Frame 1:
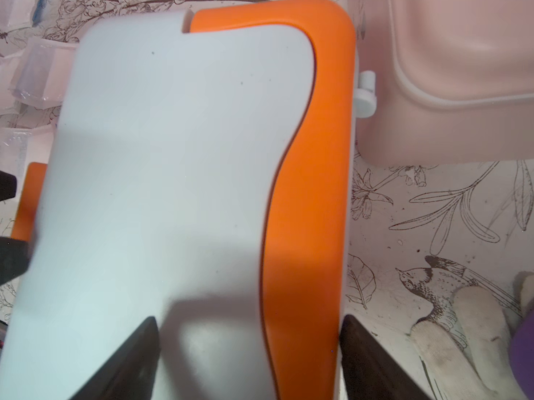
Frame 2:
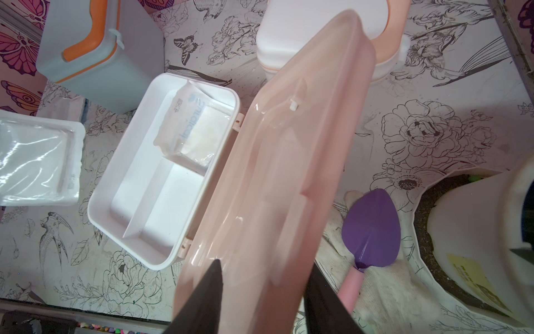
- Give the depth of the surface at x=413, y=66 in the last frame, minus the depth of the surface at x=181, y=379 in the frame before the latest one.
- 8.7 in
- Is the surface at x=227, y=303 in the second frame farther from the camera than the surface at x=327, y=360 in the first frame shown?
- Yes
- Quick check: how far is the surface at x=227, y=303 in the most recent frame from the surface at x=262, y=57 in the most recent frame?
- Roughly 9.1 in
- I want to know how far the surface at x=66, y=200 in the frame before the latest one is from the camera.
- Roughly 4.5 in
